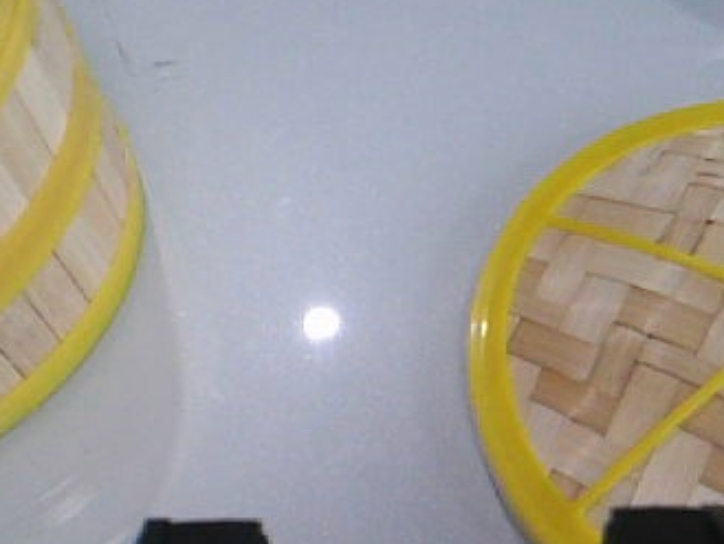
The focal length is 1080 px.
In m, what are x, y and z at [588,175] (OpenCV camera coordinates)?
(0.086, -0.037, 0.410)

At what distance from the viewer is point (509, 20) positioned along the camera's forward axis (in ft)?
1.611

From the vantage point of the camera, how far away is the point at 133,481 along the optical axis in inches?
15.24

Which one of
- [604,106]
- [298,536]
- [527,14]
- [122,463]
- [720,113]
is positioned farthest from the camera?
[527,14]

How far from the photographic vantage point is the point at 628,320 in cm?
36.1

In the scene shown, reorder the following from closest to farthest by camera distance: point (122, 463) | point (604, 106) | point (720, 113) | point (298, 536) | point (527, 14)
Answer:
1. point (298, 536)
2. point (122, 463)
3. point (720, 113)
4. point (604, 106)
5. point (527, 14)

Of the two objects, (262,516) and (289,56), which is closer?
(262,516)

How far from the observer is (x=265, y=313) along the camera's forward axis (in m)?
0.419

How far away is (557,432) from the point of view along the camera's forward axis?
349 millimetres

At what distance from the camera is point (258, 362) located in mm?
408

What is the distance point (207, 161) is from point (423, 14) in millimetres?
122

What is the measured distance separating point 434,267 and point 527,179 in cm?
5.6

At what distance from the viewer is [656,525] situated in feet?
0.354

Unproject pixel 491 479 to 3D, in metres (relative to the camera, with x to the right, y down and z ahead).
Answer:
(0.045, 0.071, 0.370)

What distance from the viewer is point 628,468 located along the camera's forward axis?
1.096ft

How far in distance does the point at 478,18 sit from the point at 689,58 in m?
0.096

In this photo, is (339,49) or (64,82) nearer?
(64,82)

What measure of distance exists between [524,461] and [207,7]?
282 millimetres

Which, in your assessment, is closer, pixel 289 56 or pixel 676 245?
pixel 676 245

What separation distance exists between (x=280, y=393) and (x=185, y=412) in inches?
1.39

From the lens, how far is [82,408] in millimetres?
406

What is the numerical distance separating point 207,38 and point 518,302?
21.4cm

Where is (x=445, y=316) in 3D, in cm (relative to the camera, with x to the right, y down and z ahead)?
(3.2, 1.7, 41.0)
